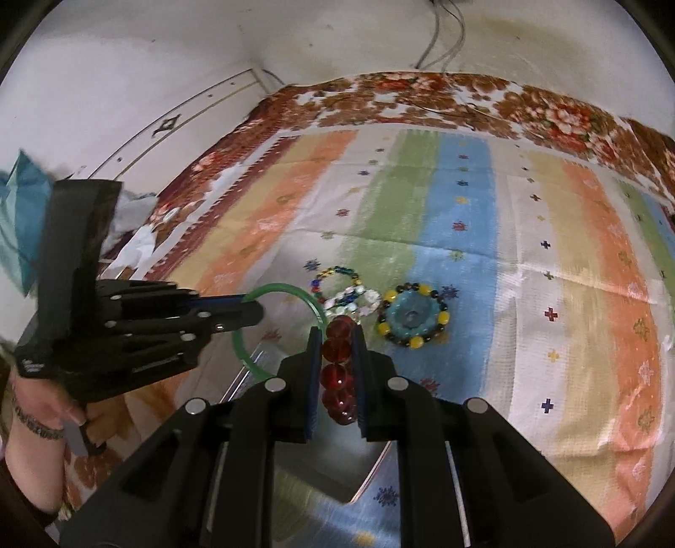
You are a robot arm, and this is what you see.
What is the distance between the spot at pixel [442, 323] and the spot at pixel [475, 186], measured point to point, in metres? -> About 0.276 m.
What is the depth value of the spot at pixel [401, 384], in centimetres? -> About 7.4 cm.
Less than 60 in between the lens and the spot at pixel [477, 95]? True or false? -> True.
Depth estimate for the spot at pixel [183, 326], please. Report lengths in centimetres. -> About 12.7 cm.
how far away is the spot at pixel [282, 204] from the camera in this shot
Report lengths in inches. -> About 18.9 in.
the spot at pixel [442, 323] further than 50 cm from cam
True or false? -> False.
